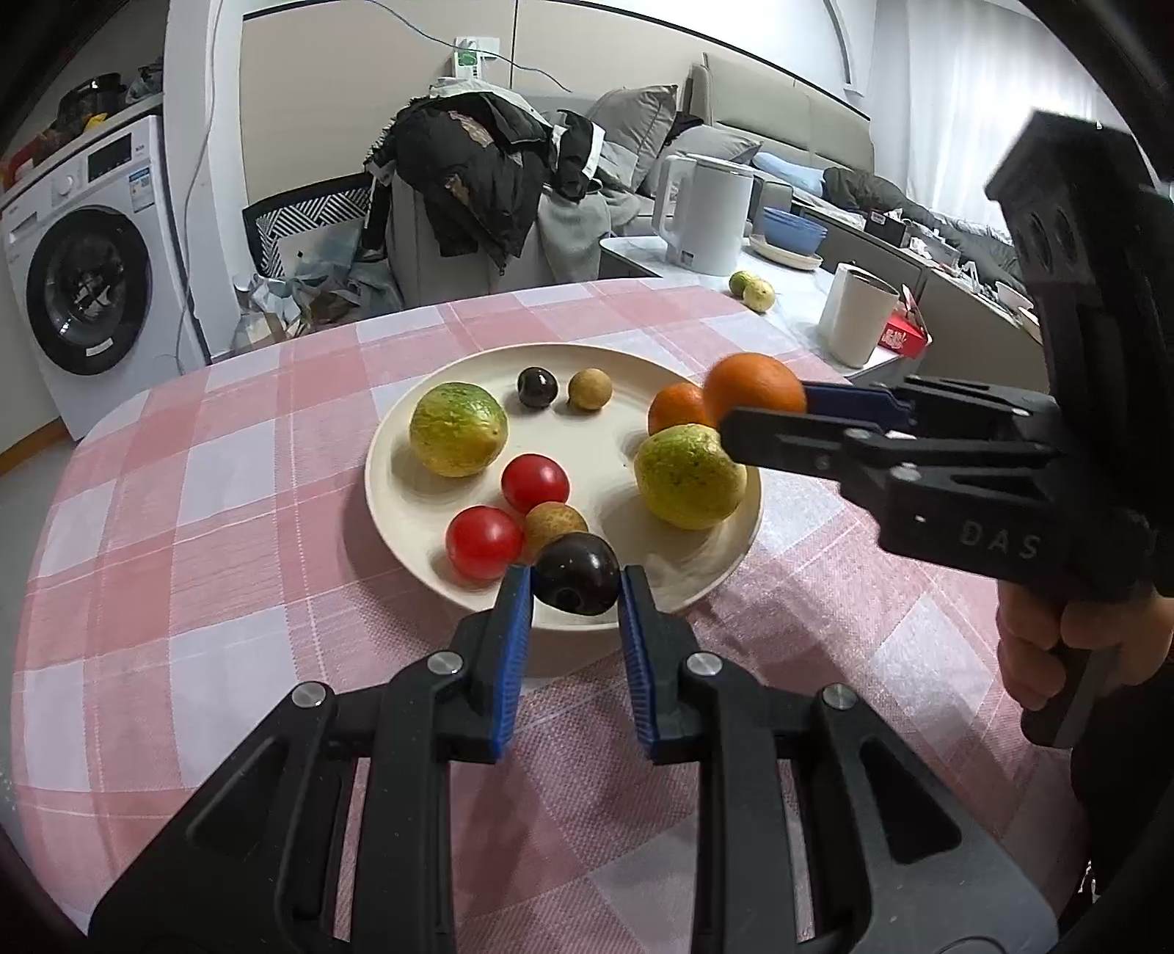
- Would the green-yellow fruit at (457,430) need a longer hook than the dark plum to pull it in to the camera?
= yes
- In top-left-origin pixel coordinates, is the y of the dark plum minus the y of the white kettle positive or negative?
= positive
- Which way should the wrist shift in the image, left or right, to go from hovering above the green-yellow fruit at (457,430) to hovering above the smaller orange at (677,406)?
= right
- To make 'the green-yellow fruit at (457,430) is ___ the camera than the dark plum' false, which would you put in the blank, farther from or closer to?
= closer to
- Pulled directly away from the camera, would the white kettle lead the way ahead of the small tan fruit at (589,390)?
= yes
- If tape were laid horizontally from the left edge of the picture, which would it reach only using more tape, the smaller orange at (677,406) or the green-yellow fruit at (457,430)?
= the smaller orange
